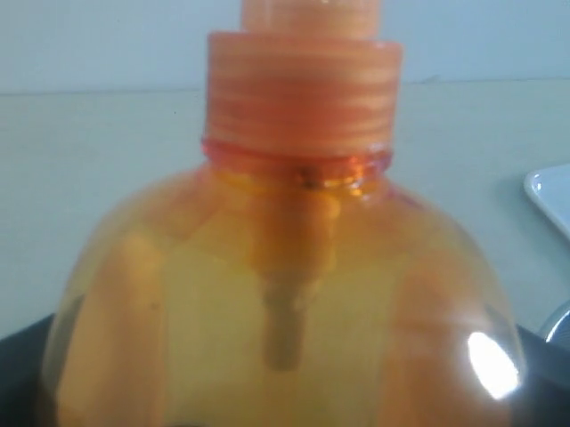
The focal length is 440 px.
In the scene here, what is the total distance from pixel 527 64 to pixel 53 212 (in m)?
0.586

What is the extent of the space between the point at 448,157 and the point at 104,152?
35.0cm

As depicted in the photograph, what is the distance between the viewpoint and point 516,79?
1.963 feet

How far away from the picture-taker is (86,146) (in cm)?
42.7

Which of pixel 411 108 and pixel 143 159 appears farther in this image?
pixel 411 108

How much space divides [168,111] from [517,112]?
1.362 feet

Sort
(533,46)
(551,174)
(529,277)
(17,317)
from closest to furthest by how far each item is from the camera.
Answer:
(17,317) → (529,277) → (551,174) → (533,46)

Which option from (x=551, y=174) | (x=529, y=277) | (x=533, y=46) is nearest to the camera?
(x=529, y=277)

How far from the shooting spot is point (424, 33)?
51.5cm

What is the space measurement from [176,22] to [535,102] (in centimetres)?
44.7

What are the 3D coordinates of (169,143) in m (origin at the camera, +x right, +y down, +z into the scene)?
(-0.114, -0.050, 0.441)

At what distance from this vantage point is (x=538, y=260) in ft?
1.232

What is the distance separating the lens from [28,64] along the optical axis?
17.51 inches

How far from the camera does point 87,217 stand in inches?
14.37

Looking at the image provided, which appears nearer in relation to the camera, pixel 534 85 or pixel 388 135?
pixel 388 135

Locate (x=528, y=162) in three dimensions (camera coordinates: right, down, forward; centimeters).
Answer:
(26.0, -3.3, 47.1)

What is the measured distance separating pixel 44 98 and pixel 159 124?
0.131 m

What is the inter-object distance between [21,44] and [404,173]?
1.297 feet

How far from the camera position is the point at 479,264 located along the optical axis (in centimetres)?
36.3

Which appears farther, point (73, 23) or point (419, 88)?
point (419, 88)

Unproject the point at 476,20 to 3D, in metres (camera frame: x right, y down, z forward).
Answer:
(0.225, -0.202, 0.517)

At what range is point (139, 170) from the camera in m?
0.410

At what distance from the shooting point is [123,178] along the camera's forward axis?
1.316ft
